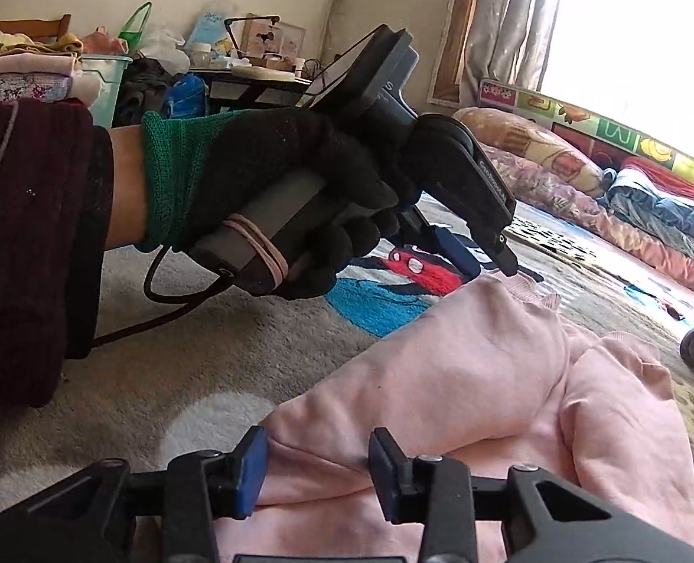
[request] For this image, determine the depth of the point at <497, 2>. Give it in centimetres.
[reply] 152.8
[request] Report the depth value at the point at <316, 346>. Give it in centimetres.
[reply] 24.2
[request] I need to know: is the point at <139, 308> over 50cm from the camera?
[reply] Nope
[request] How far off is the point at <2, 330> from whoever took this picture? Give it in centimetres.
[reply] 11.6
